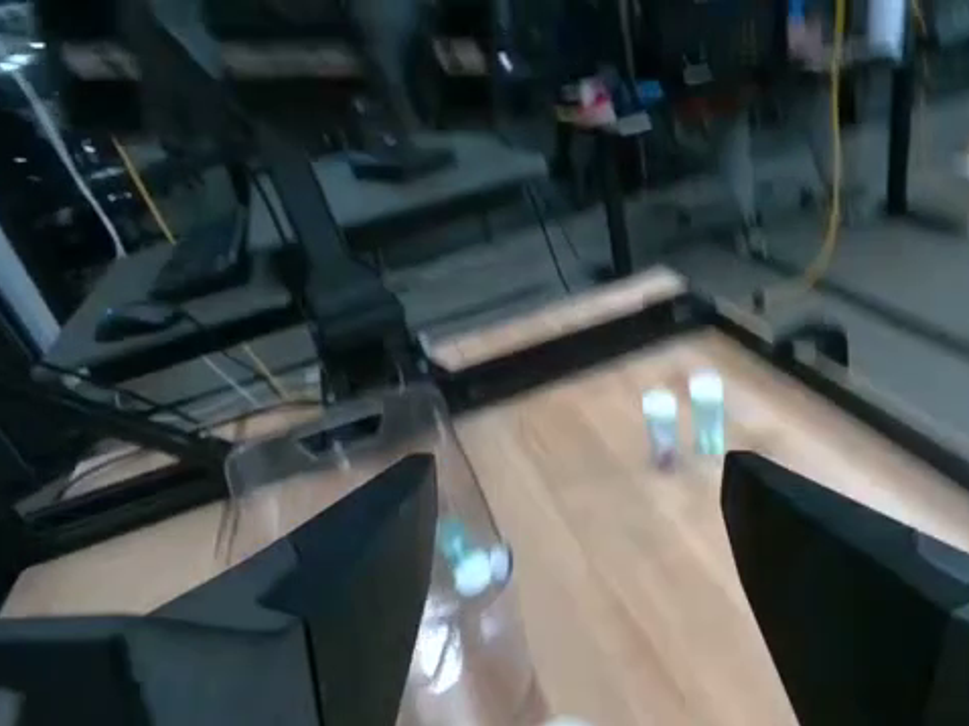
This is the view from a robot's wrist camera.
[request] How far is the white cap at (659, 398) in front of your fingers, counting only the gripper's forward direction? (Unit: centimeters)
[reply] ~39.4cm.
[request] Is the white cap at (659, 398) leftwards compared to the claw?
[reply] No.
